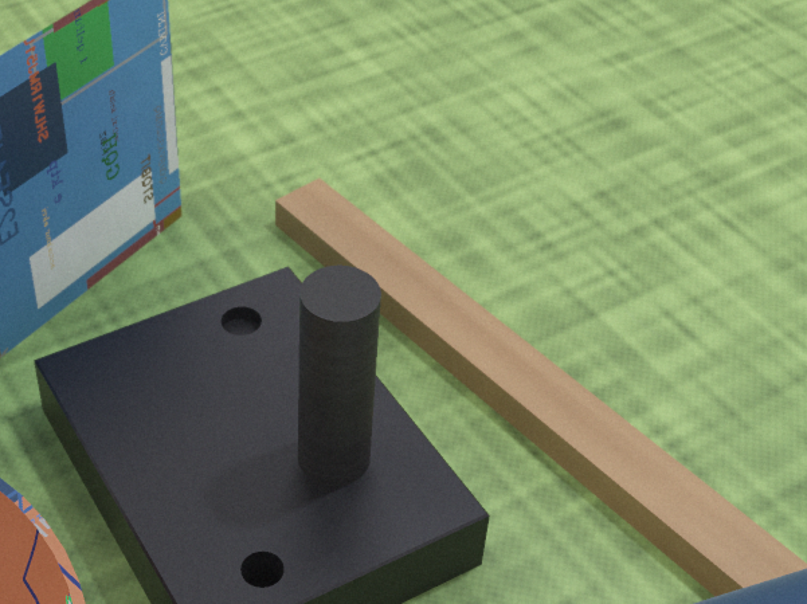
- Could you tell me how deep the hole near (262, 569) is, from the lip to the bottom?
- 0.4in
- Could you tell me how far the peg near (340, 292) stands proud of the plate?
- 1.8in
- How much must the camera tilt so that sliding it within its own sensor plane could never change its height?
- 46 deg
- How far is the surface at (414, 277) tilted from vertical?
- 90 deg
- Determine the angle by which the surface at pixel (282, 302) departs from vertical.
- 90 deg
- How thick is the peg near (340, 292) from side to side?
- 0.6in
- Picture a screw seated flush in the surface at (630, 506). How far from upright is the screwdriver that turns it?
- 90 deg
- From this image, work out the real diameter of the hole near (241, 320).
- 0.4in
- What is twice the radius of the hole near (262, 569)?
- 0.3in
